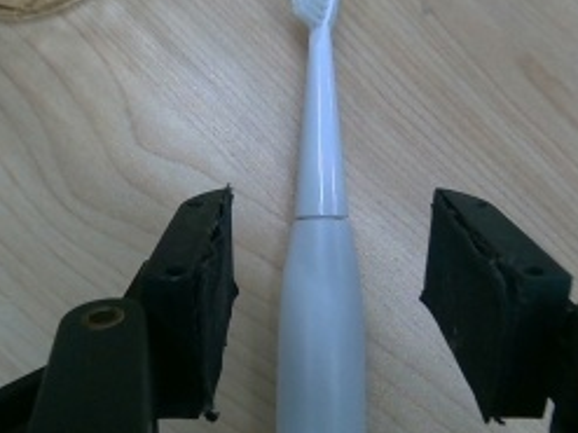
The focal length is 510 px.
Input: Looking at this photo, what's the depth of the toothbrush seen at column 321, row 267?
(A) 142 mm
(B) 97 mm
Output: (A)
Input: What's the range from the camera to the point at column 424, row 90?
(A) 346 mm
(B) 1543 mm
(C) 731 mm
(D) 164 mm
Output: (D)
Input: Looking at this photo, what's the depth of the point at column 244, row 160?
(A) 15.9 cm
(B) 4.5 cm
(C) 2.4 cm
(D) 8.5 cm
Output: (A)
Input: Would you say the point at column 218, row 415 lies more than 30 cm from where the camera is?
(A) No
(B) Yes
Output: (A)
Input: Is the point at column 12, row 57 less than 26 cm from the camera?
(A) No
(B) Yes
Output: (B)
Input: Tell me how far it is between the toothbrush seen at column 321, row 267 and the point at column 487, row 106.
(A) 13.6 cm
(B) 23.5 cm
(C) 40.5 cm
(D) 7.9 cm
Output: (D)
